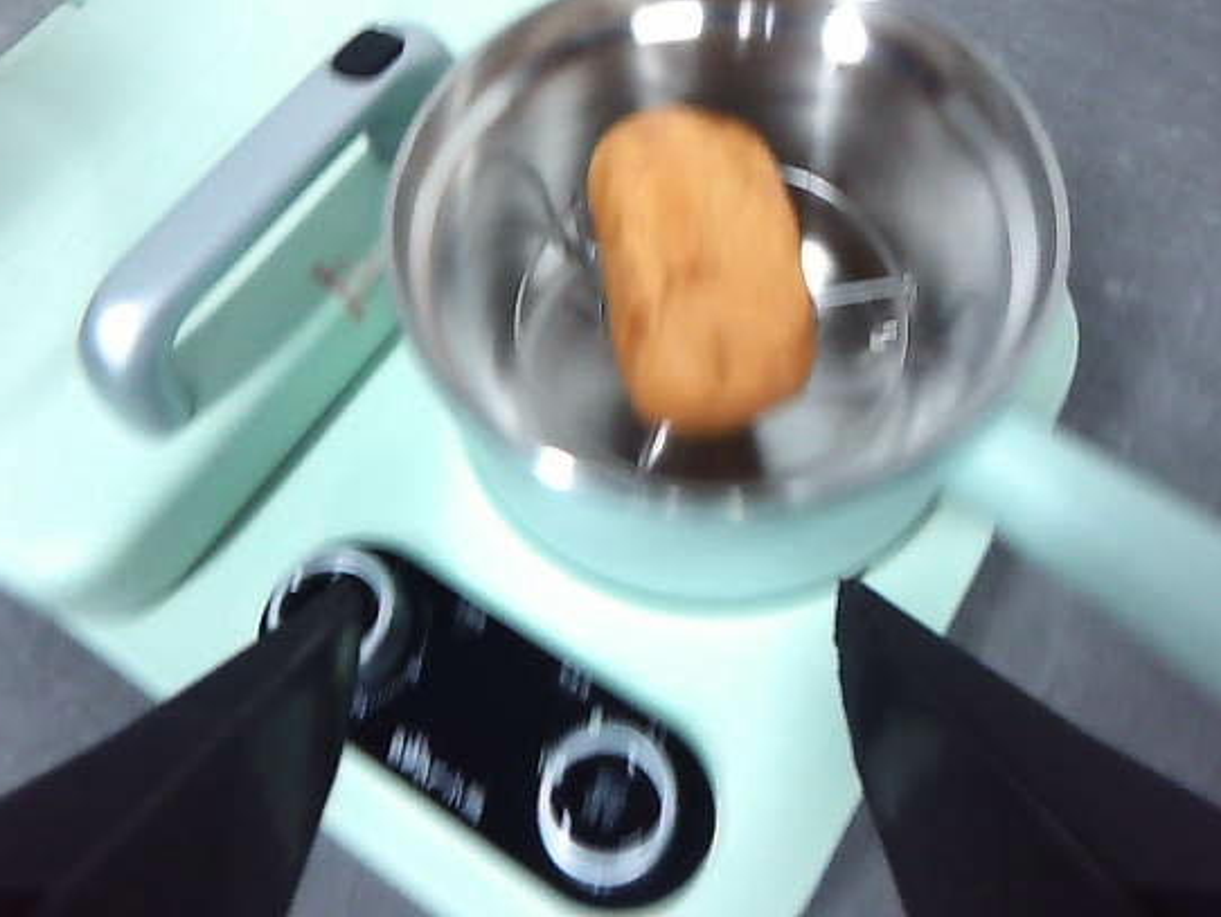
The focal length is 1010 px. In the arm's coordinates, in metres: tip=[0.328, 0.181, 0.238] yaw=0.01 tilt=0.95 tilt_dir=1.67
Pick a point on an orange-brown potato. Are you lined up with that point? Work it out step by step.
Orange-brown potato: at (708, 307)
Where the gripper would land if it went straight down: (666, 816)
Offset right in the picture ≈ 0.016 m
Offset up in the picture ≈ 0.096 m
Picture right, in the arm's axes = (cos(yaw), sin(yaw)) = (cos(0.01), sin(0.01)) = (1.000, 0.010)
Picture up, in the arm's axes = (-sin(yaw), cos(yaw)) = (-0.010, 1.000)
Move = offset right × picture right + offset up × picture up = 0.016 × (1.000, 0.010) + 0.096 × (-0.010, 1.000) = (0.015, 0.096) m
Goal = tip + move = (0.328, 0.181) + (0.015, 0.096) = (0.343, 0.277) m
Length of the move = √(0.015² + 0.096²) = 0.097 m
Lined up (within 0.02 m)? 0.097 ≥ 0.02, so no
